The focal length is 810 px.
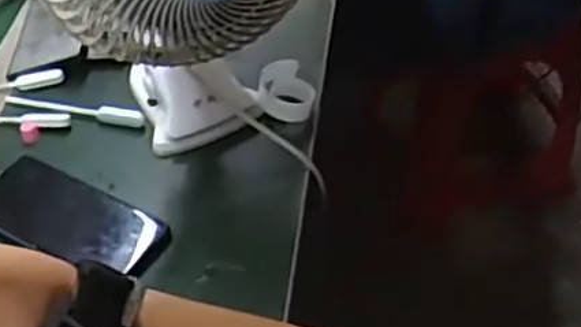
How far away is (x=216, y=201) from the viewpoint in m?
0.667

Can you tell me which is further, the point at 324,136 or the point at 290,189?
the point at 324,136

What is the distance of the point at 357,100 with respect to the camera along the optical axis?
4.488 feet

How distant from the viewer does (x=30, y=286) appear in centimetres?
32.3

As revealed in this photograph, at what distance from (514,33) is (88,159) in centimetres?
71.9

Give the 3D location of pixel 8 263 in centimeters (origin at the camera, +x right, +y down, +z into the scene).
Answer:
(-11.2, 4.0, 32.3)

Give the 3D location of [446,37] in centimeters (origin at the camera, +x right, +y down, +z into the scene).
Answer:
(23.4, -18.9, 122.3)

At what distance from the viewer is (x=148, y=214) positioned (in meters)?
0.657

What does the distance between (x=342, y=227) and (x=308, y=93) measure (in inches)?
26.04

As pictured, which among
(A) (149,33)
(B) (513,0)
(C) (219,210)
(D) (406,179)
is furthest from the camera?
(D) (406,179)

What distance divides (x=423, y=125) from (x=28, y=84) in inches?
26.78

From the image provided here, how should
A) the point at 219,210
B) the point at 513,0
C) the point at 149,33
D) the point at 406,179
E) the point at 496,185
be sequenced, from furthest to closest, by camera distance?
the point at 496,185
the point at 406,179
the point at 513,0
the point at 219,210
the point at 149,33

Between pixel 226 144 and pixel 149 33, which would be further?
pixel 226 144

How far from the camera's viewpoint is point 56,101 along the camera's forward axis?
761 millimetres

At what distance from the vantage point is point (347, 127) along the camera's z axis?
136.0cm

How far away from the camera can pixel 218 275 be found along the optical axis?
0.611 meters

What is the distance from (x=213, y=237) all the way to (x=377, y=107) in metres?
0.725

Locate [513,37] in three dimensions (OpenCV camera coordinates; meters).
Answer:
(0.326, -0.184, 1.193)

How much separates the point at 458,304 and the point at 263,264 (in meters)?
0.885

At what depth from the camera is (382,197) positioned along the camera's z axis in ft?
4.356

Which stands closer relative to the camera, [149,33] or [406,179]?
[149,33]

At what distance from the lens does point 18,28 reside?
0.834 m

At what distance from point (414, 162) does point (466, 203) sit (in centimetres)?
25.8
